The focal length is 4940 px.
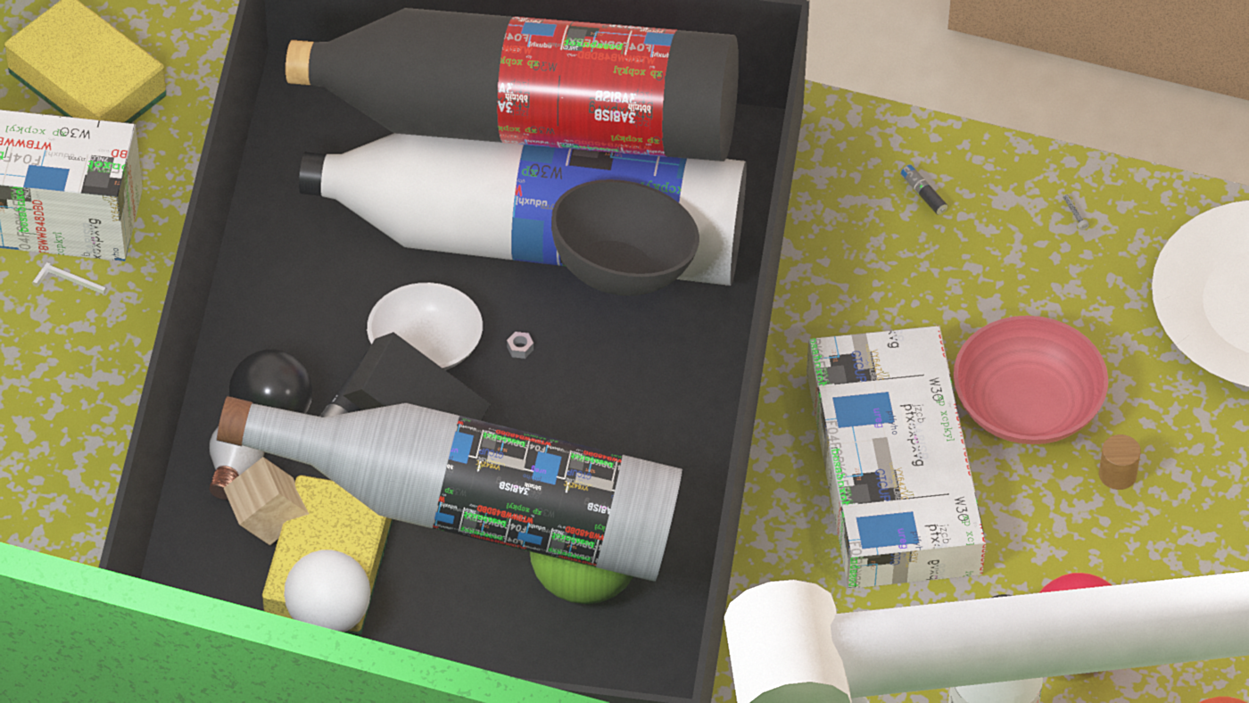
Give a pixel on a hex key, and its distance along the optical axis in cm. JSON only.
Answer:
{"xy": [67, 277], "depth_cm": 349.5}

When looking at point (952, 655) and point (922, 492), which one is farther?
point (922, 492)

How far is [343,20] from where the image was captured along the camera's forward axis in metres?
3.585

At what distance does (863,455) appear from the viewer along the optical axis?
11.042ft

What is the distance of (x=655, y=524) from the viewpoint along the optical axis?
320.4 centimetres

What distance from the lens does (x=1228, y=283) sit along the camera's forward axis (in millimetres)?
3502

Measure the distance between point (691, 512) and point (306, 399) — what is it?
274 mm

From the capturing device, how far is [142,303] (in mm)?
3487

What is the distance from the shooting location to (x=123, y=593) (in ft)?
8.983

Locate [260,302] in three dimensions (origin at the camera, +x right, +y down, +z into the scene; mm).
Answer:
(-257, -34, 3485)

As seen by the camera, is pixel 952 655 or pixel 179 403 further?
pixel 179 403

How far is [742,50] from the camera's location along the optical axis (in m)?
3.550

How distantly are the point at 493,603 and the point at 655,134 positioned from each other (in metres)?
0.344

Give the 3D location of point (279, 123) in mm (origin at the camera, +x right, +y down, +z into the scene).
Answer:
(-250, -165, 3583)

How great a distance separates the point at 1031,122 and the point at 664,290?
45.42 inches

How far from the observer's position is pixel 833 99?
3605 millimetres

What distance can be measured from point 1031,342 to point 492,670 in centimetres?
46.0

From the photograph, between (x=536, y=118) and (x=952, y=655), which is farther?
(x=536, y=118)

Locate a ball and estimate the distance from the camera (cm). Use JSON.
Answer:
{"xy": [272, 381], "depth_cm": 334.7}
